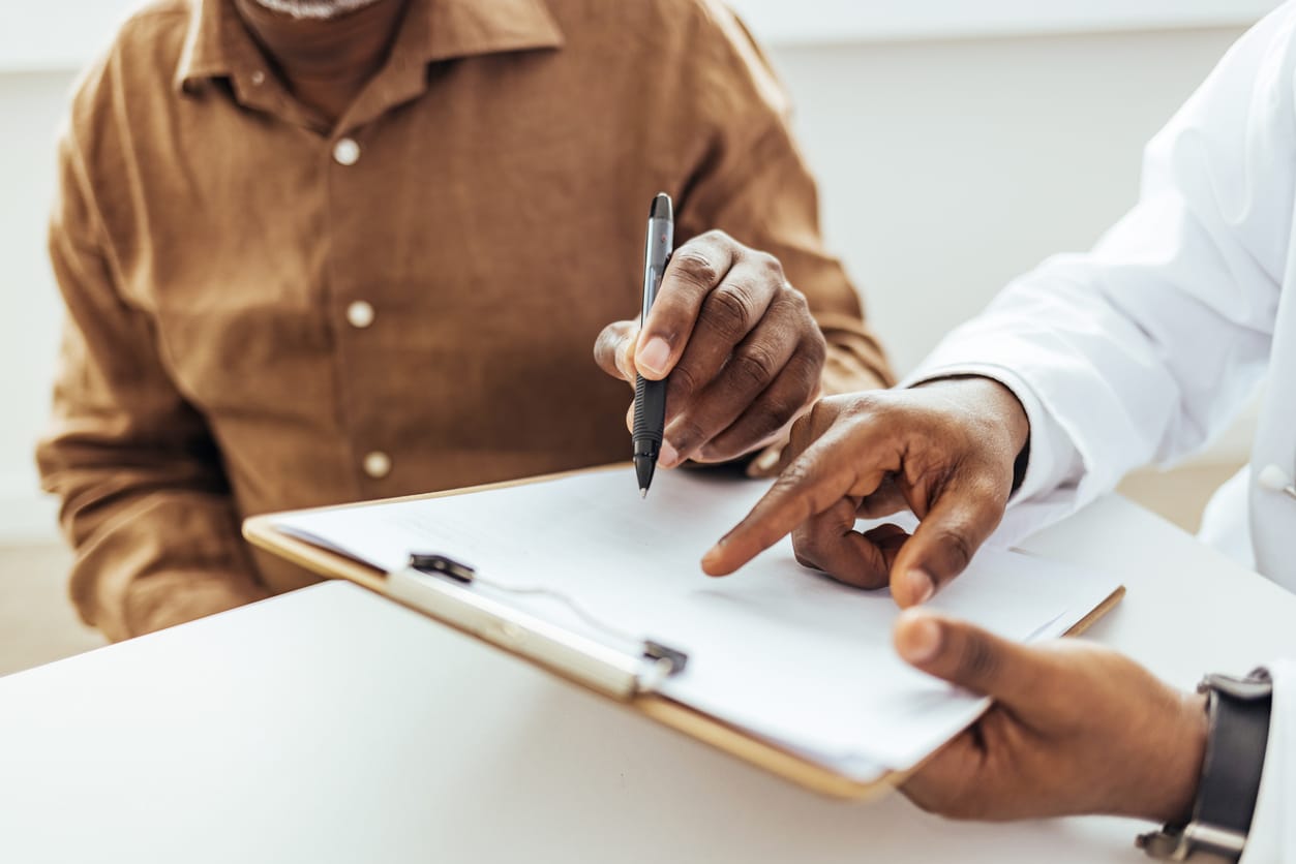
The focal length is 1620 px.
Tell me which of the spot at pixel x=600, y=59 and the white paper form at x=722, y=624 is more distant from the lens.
As for the spot at pixel x=600, y=59 and the white paper form at x=722, y=624, the farther away is the spot at pixel x=600, y=59.

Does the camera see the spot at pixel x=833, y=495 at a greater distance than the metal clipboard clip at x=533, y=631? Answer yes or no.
yes

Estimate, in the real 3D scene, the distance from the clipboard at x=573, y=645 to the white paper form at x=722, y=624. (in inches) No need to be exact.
Measured in 3D, the distance from the clipboard at x=573, y=645 to the white paper form at x=722, y=624 is 3 in.

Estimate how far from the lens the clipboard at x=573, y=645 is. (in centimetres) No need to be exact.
Looking through the camera, the clipboard at x=573, y=645 is about 57 cm away.

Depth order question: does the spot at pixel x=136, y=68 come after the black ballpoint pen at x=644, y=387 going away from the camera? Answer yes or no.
yes

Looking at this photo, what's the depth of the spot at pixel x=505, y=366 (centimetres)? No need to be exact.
The depth of the spot at pixel x=505, y=366 is 100 cm.

